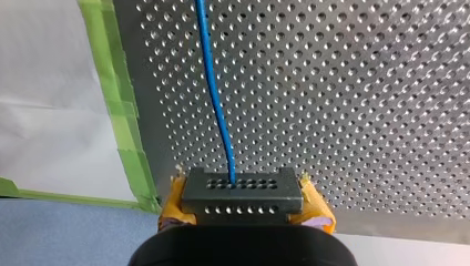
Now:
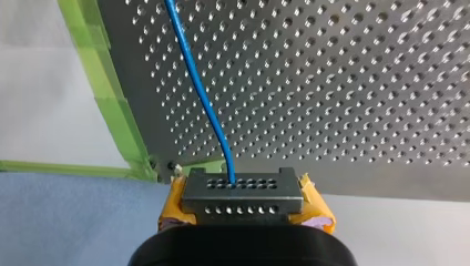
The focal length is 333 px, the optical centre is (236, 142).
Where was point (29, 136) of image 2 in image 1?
[50, 173]
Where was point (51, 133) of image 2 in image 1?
[72, 172]
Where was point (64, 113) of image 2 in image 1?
[88, 158]
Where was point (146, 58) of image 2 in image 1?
[167, 126]
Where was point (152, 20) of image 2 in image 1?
[176, 102]
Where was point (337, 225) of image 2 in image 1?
hidden
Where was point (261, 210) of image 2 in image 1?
moved
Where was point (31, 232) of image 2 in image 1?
[38, 251]
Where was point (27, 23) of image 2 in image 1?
[69, 93]
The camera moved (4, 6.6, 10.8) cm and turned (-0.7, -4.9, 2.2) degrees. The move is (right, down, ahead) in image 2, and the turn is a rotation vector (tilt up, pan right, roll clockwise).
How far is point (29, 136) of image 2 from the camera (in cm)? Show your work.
Same point in image 1: (50, 173)
Lens distortion: small
Without the rotation = (50, 173) rotated by (0.7, 4.9, -2.2) degrees = (87, 174)
Disparity in x = 87 − 29 = 58 px
Pixels from centre = 87 − 236 = -149 px
Depth = (focal length × move right − pixels from centre × move ahead) / disparity = (333 × 4 − (-149) × 10.8) / 58 = (1332 − (-1609.2)) / 58 = 2941.2 / 58 = 50.7 cm
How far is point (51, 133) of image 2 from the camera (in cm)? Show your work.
Same point in image 1: (72, 172)
Lens distortion: small
Without the rotation = (72, 172) rotated by (0.7, 4.9, -2.2) degrees = (107, 172)
Disparity in x = 107 − 51 = 56 px
Pixels from centre = 107 − 236 = -129 px
Depth = (focal length × move right − pixels from centre × move ahead) / disparity = (333 × 4 − (-129) × 10.8) / 56 = (1332 − (-1393.2)) / 56 = 2725.2 / 56 = 48.7 cm
